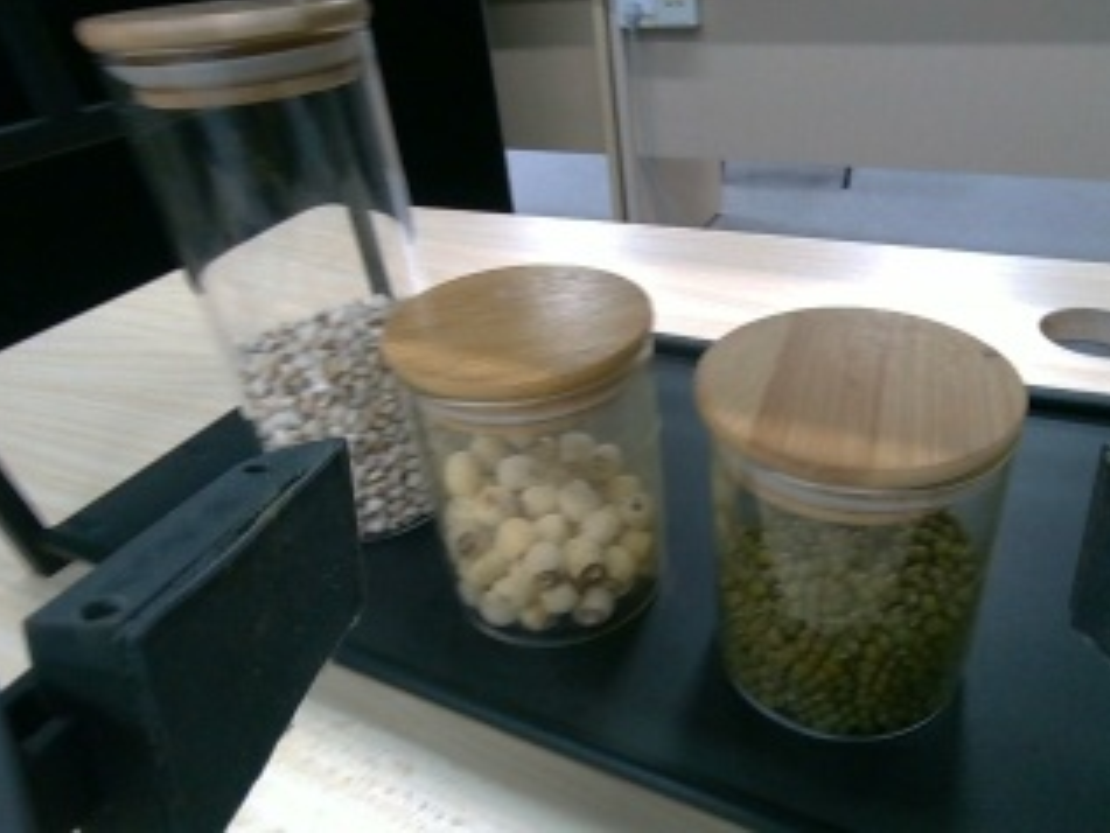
### As the camera sees it, on which side, right or left, is the green-bean jar at column 863, row 519 free to be touched without a sideways swipe also catching the cream-seed jar at column 533, row 456?
right

### If you cut the photo vertically between the green-bean jar at column 863, row 519 and the cream-seed jar at column 533, row 456, would the cream-seed jar at column 533, row 456 be on the left-hand piece?
yes

### If the tall jar at column 278, row 257 were slid sideways to the farther side edge of the photo, which edge would it reach, left or right?
right

